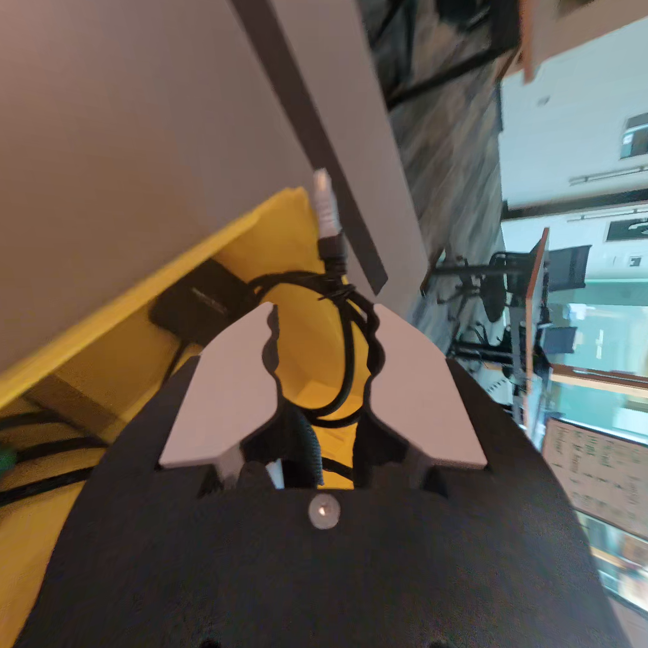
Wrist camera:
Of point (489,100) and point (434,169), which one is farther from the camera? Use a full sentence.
For point (434,169) versus point (489,100), the deeper object is point (489,100).
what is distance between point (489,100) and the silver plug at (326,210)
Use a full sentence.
Measured in 3D, the distance from point (489,100) to the silver plug at (326,210) is 4.36 m.
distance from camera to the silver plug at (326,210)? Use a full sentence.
The distance from the camera to the silver plug at (326,210) is 0.14 m.
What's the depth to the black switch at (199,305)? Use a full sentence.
In camera coordinates, the black switch at (199,305) has a depth of 0.20 m.
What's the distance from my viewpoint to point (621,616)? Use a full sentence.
The z-distance from the camera to point (621,616) is 0.65 m.
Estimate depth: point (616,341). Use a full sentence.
The scene depth at point (616,341) is 4.09 m.
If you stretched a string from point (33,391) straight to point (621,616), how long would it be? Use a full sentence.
From point (33,391) to point (621,616) it is 1.20 m.
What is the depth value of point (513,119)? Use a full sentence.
In camera coordinates, point (513,119) has a depth of 3.36 m.
